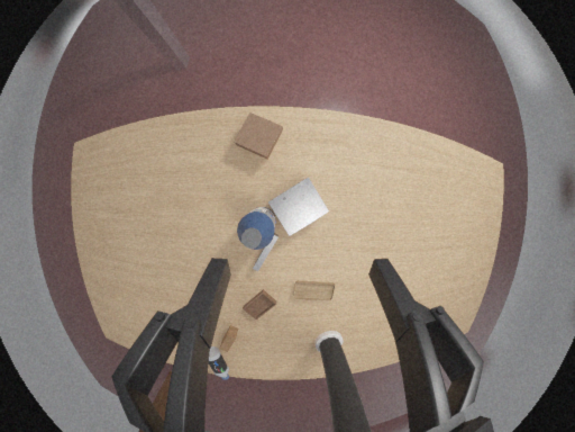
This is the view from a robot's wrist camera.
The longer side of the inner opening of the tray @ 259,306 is 7.6 cm.
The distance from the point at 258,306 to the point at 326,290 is 19.3 cm.
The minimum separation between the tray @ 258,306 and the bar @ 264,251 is 6.5 cm.
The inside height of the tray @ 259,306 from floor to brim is 1.3 cm.
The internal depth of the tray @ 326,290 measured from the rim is 0.9 cm.
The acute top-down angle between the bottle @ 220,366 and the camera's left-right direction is 80°.
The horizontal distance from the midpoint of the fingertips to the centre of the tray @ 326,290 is 23.7 cm.
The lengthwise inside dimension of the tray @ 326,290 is 10.6 cm.
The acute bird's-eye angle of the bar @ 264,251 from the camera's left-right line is 60°.
